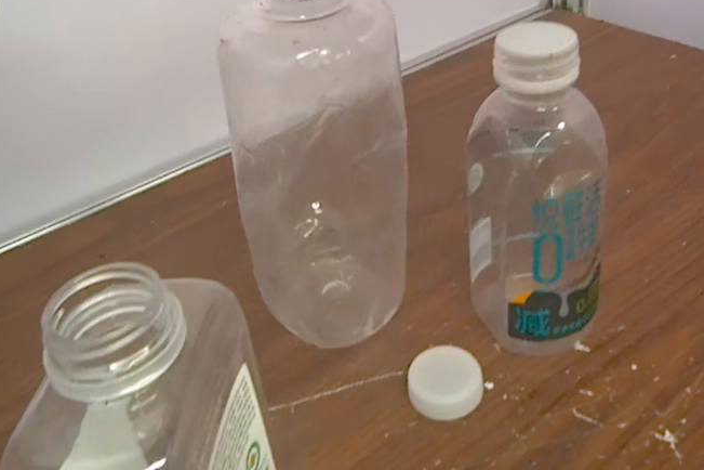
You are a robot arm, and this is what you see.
A grasp on the slim bottle at pixel <540, 145> requires a jaw opening of about 6.7 cm.
The depth of the white round cap at pixel <446, 384> is 37.7 cm.
The length of the slim bottle at pixel <540, 145> is about 16.5 cm.
The slim bottle at pixel <540, 145> has a depth from the camera of 34.3 cm.
